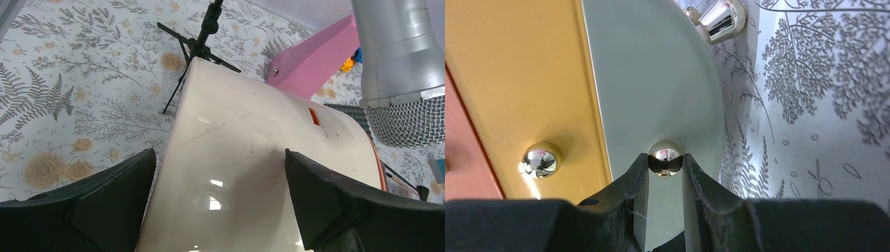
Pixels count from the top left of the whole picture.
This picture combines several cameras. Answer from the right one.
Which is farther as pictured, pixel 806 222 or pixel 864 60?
pixel 864 60

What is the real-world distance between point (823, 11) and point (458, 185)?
0.228m

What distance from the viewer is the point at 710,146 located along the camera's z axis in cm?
16.9

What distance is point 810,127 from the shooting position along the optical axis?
0.315 ft

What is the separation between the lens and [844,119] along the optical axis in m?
0.079

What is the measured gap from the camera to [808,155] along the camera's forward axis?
99mm

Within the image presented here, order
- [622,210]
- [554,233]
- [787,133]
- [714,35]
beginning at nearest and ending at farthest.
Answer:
[554,233] < [622,210] < [787,133] < [714,35]

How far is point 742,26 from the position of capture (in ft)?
0.508

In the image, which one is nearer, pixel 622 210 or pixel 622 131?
pixel 622 210

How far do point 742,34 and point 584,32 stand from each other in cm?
10.1

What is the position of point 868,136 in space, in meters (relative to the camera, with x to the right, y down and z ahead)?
(0.061, 0.003, 0.070)

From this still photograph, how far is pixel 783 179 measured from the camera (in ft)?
0.390

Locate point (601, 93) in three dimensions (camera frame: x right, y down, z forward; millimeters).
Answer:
(-39, -19, 137)

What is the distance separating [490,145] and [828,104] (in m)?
0.183

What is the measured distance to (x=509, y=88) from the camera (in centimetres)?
13.3

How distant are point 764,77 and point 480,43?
154 mm

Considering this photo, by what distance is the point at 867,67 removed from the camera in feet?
0.228
